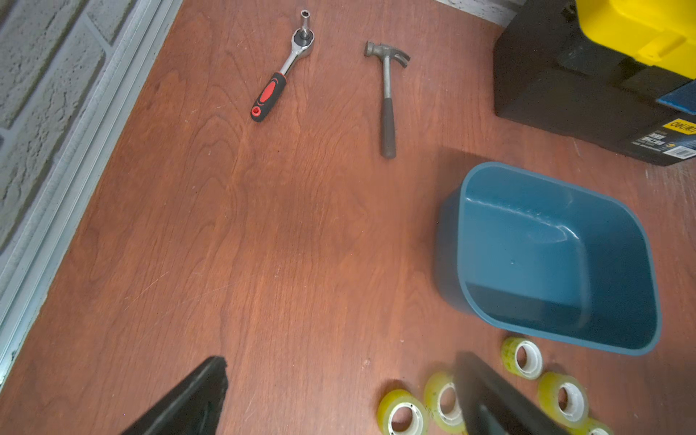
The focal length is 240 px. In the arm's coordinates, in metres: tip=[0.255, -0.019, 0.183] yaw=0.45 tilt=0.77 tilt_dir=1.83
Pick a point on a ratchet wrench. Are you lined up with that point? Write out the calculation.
Ratchet wrench: pixel (303, 37)
Where the gripper would land if lowered straight down: (312, 321)
Gap right in the image ≈ -0.026 m
Gap up in the image ≈ 0.344 m
Image right, in the arm's axes = (cos(yaw), sin(yaw)) = (cos(0.45), sin(0.45)) = (0.900, 0.435)
Image up, in the arm's axes = (-sin(yaw), cos(yaw)) = (-0.435, 0.900)
Move = gap right × image right + gap up × image up = -0.026 × (0.900, 0.435) + 0.344 × (-0.435, 0.900) = (-0.173, 0.298) m
Goal = tip + move = (0.255, -0.019) + (-0.173, 0.298) = (0.082, 0.279) m
Length of the move = √((-0.173)² + 0.298²) = 0.345 m
Lined up (within 0.02 m)? 0.345 ≥ 0.02, so no
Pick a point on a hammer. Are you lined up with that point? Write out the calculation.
Hammer: pixel (385, 52)
Where the gripper would land if lowered straight down: (312, 321)
Gap right in the image ≈ 0.092 m
Gap up in the image ≈ 0.345 m
Image right, in the arm's axes = (cos(yaw), sin(yaw)) = (cos(0.45), sin(0.45)) = (0.900, 0.435)
Image up, in the arm's axes = (-sin(yaw), cos(yaw)) = (-0.435, 0.900)
Move = gap right × image right + gap up × image up = 0.092 × (0.900, 0.435) + 0.345 × (-0.435, 0.900) = (-0.067, 0.351) m
Goal = tip + move = (0.255, -0.019) + (-0.067, 0.351) = (0.188, 0.332) m
Length of the move = √((-0.067)² + 0.351²) = 0.357 m
Lined up (within 0.02 m)? 0.357 ≥ 0.02, so no
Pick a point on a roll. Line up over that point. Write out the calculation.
Roll: pixel (400, 399)
Where the gripper would land if lowered straight down: (312, 321)
Gap right in the image ≈ 0.090 m
Gap up in the image ≈ -0.070 m
Image right, in the arm's axes = (cos(yaw), sin(yaw)) = (cos(0.45), sin(0.45)) = (0.900, 0.435)
Image up, in the arm's axes = (-sin(yaw), cos(yaw)) = (-0.435, 0.900)
Move = gap right × image right + gap up × image up = 0.090 × (0.900, 0.435) + (-0.070) × (-0.435, 0.900) = (0.111, -0.024) m
Goal = tip + move = (0.255, -0.019) + (0.111, -0.024) = (0.366, -0.043) m
Length of the move = √(0.111² + (-0.024)²) = 0.114 m
Lined up to begin with (within 0.02 m)? 0.114 ≥ 0.02, so no
